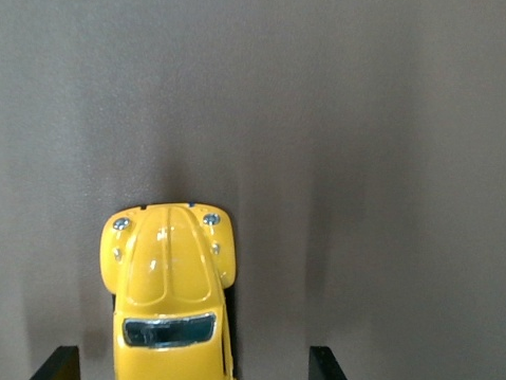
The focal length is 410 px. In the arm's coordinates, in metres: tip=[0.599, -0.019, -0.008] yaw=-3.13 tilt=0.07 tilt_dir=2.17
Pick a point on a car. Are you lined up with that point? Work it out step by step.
Car: at (170, 323)
Where the gripper would land: (195, 355)
Offset right in the picture ≈ -0.007 m
Offset up in the picture ≈ 0.027 m
Picture right, in the arm's axes = (cos(yaw), sin(yaw)) = (cos(-3.13), sin(-3.13)) = (-1.000, -0.012)
Picture up, in the arm's axes = (-sin(yaw), cos(yaw)) = (0.012, -1.000)
Move = offset right × picture right + offset up × picture up = -0.007 × (-1.000, -0.012) + 0.027 × (0.012, -1.000) = (0.007, -0.027) m
Goal = tip + move = (0.599, -0.019) + (0.007, -0.027) = (0.606, -0.046) m
Distance to move = √(0.007² + (-0.027)²) = 0.028 m
Lined up (within 0.02 m)? 0.028 ≥ 0.02, so no
